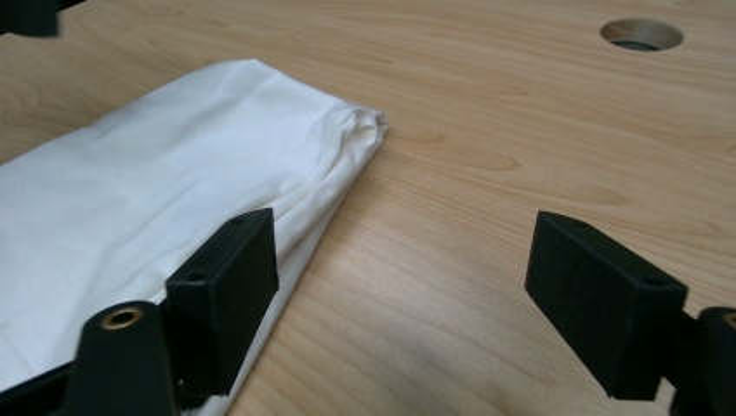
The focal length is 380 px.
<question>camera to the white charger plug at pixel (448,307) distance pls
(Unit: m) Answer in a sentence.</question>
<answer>The camera can't see the white charger plug from here.</answer>
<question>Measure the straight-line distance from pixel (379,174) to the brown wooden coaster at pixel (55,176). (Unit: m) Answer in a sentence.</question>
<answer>I can't tell, because I don't see any brown wooden coaster.</answer>
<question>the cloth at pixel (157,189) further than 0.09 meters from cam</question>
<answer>Yes</answer>
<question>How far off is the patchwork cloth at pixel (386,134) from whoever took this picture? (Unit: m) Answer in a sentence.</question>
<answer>I'd need a view that shows the patchwork cloth, and this one doesn't.</answer>
